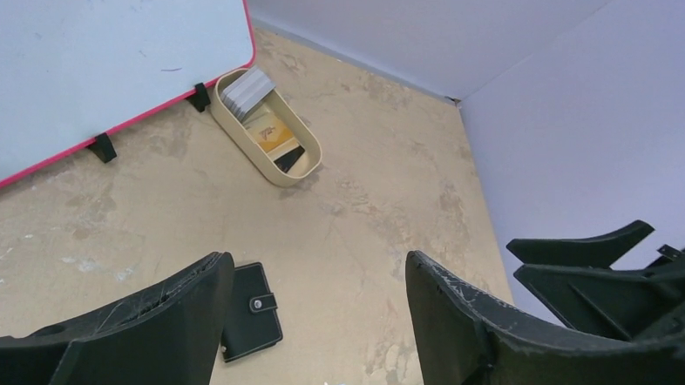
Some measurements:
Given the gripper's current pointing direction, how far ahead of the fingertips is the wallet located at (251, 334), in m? I'd say 0.101 m.
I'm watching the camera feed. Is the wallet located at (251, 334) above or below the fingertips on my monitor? The wallet located at (251, 334) appears below the fingertips in the image.
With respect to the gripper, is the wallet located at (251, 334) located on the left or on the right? Left.
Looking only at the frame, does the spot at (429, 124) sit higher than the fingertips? Yes.
